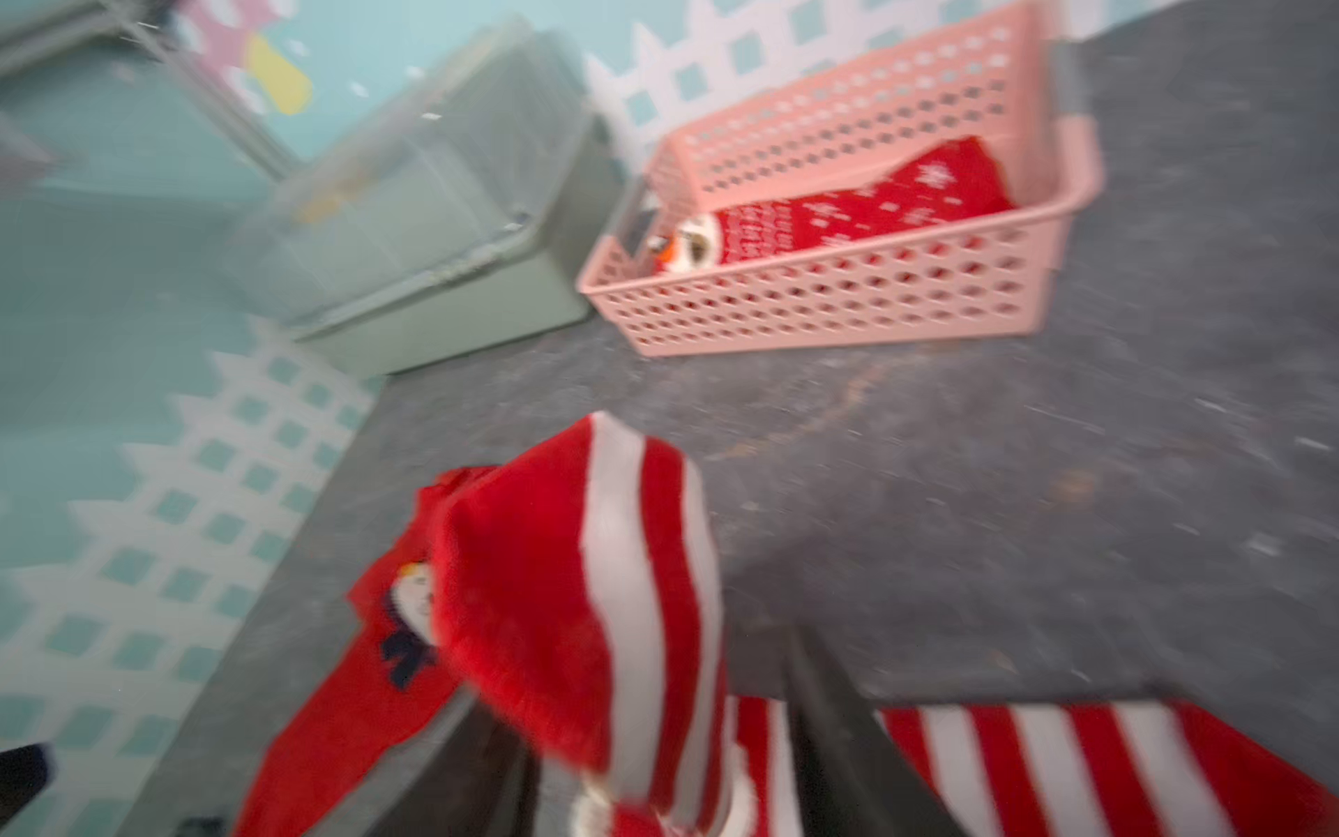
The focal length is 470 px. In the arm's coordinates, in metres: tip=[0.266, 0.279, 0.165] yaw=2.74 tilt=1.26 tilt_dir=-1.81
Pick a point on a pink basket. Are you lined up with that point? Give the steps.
Pink basket: pixel (950, 280)
Where the gripper would land, going straight down: (661, 673)
Offset right in the picture ≈ 0.121 m
Offset up in the picture ≈ 0.189 m
Picture right, in the arm's axes = (cos(yaw), sin(yaw)) = (cos(2.74), sin(2.74)) = (-0.920, 0.391)
Picture up, in the arm's axes = (-sin(yaw), cos(yaw)) = (-0.391, -0.920)
Move = offset right × picture right + offset up × picture up = 0.121 × (-0.920, 0.391) + 0.189 × (-0.391, -0.920) = (-0.185, -0.127) m
New position = tip + move = (0.266, 0.279) + (-0.185, -0.127) = (0.081, 0.152) m
Distance to move = √((-0.185)² + (-0.127)²) = 0.224 m
Lined up (within 0.02 m)? 0.224 ≥ 0.02, so no
